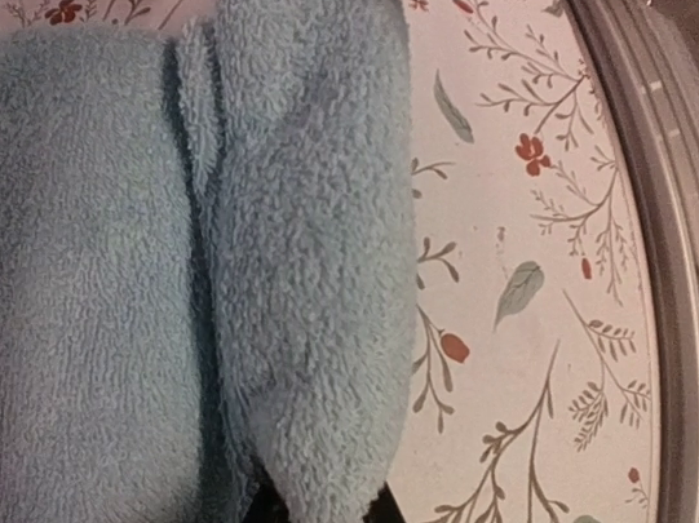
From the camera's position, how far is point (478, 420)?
12.4 centimetres

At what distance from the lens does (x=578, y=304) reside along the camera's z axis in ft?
0.49

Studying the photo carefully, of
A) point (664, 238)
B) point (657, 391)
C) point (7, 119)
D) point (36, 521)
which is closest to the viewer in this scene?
point (36, 521)

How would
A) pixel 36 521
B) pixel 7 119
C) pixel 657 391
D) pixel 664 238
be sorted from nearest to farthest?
pixel 36 521, pixel 7 119, pixel 657 391, pixel 664 238

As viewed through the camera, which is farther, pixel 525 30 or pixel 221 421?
pixel 525 30

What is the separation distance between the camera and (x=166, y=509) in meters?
0.08

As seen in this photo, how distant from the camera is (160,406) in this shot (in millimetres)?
85

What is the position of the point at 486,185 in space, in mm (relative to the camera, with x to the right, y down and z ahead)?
(48, -26, 148)

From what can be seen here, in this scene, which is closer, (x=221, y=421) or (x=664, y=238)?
(x=221, y=421)

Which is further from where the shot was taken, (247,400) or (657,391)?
(657,391)

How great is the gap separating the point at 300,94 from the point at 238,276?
0.137 feet

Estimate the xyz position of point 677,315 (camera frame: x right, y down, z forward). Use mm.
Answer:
(161, 26, 174)

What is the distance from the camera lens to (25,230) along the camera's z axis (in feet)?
0.27

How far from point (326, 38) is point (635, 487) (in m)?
0.19

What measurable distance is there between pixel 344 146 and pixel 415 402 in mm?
73

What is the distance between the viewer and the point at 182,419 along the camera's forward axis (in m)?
0.09

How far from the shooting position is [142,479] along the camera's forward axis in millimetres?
78

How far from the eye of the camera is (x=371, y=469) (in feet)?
0.24

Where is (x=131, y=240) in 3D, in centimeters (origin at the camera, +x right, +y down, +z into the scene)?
(-4.9, -0.5, 9.1)

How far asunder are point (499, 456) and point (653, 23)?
1.137 ft

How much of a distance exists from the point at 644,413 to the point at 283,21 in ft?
0.63

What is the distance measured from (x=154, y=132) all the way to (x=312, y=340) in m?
0.07

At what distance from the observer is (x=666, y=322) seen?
0.17m
